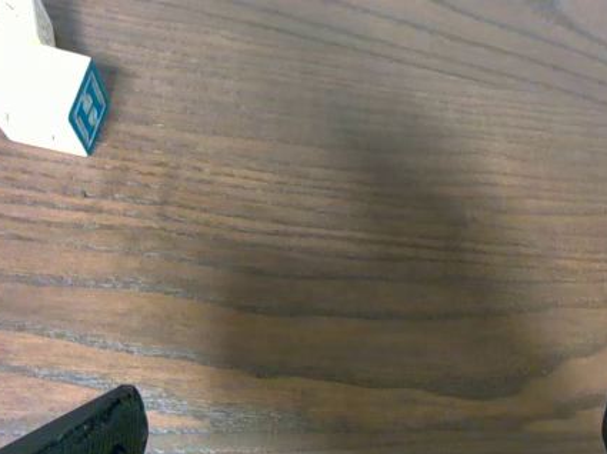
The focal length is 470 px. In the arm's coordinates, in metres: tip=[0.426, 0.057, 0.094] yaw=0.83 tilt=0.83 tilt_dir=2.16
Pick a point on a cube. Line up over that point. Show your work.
Cube: at (44, 100)
Where the gripper would land: (301, 429)
Error right in the picture ~ -0.107 m
Error up in the picture ~ 0.113 m
Picture right, in the arm's axes = (cos(yaw), sin(yaw)) = (cos(0.83), sin(0.83)) = (0.675, 0.738)
Picture up, in the arm's axes = (-sin(yaw), cos(yaw)) = (-0.738, 0.675)
Move = error right * picture right + error up * picture up = -0.107 * (0.675, 0.738) + 0.113 * (-0.738, 0.675) = (-0.156, -0.003) m
Target = tip + move = (0.426, 0.057) + (-0.156, -0.003) = (0.270, 0.054) m
Distance to move = sqrt((-0.156)**2 + (-0.003)**2) = 0.156 m
Already lined up (within 0.02 m)? 0.156 >= 0.02, so no
